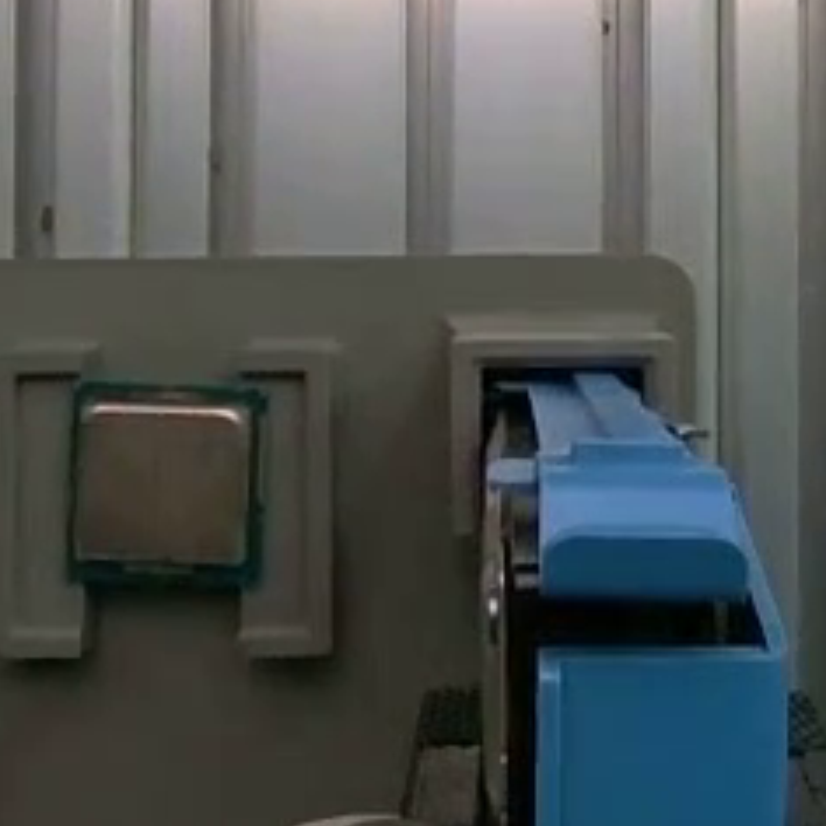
Can you estimate how wide the small square grey chip actually is? Measure in cm. Number only.
=> 3.5
